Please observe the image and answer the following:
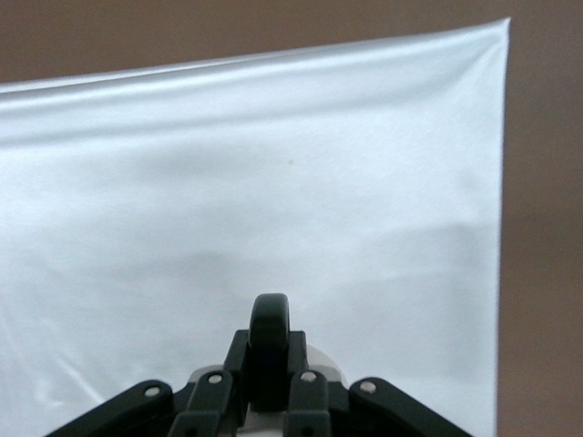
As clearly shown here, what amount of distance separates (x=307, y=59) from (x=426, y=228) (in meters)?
0.151

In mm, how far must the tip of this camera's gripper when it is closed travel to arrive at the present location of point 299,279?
122

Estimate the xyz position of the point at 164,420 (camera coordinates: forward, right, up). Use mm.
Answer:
(105, -39, -60)

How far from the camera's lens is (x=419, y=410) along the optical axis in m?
0.098

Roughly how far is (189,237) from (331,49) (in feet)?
0.582

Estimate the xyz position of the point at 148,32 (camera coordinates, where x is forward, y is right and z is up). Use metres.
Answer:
(0.252, -0.105, 0.135)

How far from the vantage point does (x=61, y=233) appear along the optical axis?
11.56 inches

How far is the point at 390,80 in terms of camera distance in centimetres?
24.4

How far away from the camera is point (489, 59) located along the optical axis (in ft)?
0.773

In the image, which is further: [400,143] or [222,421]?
[400,143]

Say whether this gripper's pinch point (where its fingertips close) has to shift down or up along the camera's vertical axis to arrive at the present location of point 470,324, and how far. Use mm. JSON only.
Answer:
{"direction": "down", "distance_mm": 24}

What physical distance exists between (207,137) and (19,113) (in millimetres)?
151

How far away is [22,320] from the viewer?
0.313 metres

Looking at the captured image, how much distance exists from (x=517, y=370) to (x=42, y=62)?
1.459ft

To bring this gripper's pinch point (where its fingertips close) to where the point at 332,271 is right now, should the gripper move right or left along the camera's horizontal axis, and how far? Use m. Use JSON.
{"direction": "right", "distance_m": 0.041}

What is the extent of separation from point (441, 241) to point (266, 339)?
181 mm

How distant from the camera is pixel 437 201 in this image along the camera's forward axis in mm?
260

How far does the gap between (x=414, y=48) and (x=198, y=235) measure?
210 millimetres

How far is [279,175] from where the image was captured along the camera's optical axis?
0.267 metres

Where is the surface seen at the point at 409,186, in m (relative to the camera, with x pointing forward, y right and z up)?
(0.260, 0.085, 0.025)

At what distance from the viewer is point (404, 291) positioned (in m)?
0.278

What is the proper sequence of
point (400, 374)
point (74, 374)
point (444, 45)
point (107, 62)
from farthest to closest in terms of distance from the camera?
point (74, 374) > point (400, 374) > point (107, 62) > point (444, 45)

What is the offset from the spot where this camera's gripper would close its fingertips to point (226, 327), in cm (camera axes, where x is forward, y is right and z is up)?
(13.7, -4.7, -3.2)

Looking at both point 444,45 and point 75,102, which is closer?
point 444,45

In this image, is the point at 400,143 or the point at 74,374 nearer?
the point at 400,143

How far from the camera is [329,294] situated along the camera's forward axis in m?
0.285

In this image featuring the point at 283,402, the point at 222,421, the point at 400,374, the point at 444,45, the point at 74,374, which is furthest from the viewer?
the point at 74,374
